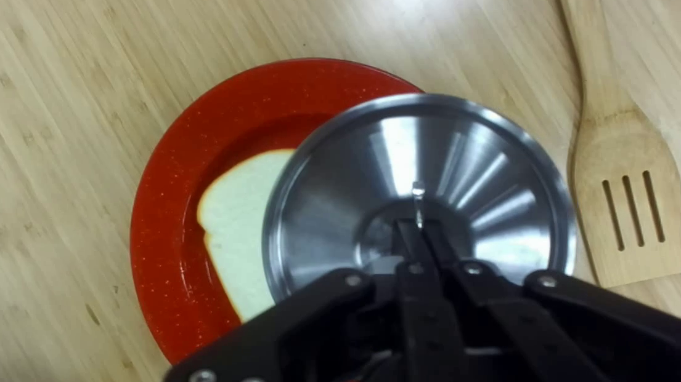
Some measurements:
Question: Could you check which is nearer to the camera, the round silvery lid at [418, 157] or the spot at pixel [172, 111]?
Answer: the round silvery lid at [418, 157]

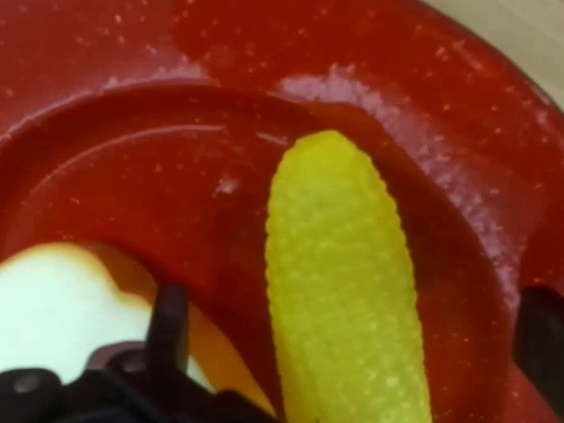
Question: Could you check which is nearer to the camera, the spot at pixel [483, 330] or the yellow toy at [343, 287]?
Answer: the yellow toy at [343, 287]

